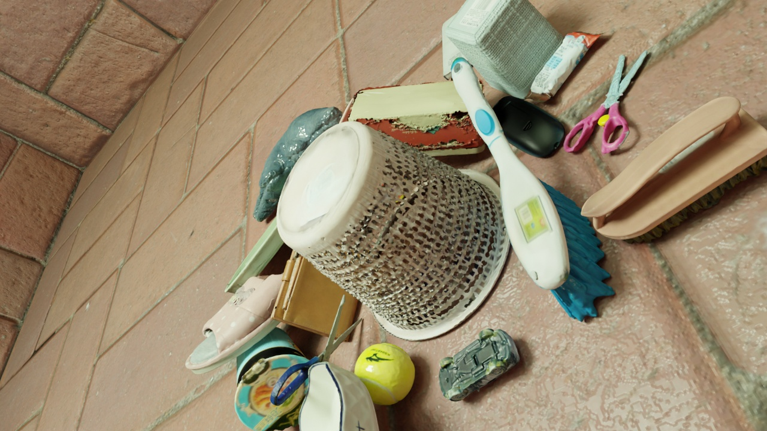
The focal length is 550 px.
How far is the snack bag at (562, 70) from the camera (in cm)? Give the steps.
Edges: (585, 33), (532, 101)
Physical span parallel to the image plane: about 10.1 cm
Span in pixels = sqrt((585 - 532)^2 + (101 - 33)^2) = 86 px
Distance = focal length * physical span / span in pixels = 550 * 10.1 / 86 = 64.6 cm
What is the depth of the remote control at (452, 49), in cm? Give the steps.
Edges: (449, 18), (450, 79)
Physical span parallel to the image plane: about 9.2 cm
Span in pixels = sqrt((450 - 449)^2 + (79 - 18)^2) = 61 px
Distance = focal length * physical span / span in pixels = 550 * 9.2 / 61 = 83.0 cm
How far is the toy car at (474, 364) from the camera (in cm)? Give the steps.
Edges: (441, 390), (512, 339)
Physical span parallel to the image plane: about 8.6 cm
Span in pixels = sqrt((512 - 441)^2 + (390 - 339)^2) = 87 px
Distance = focal length * physical span / span in pixels = 550 * 8.6 / 87 = 54.4 cm
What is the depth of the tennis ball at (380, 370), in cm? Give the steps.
Edges: (384, 342), (384, 405)
Physical span parallel to the image plane: about 6.8 cm
Span in pixels = 405 - 342 = 63 px
Distance = focal length * physical span / span in pixels = 550 * 6.8 / 63 = 59.4 cm
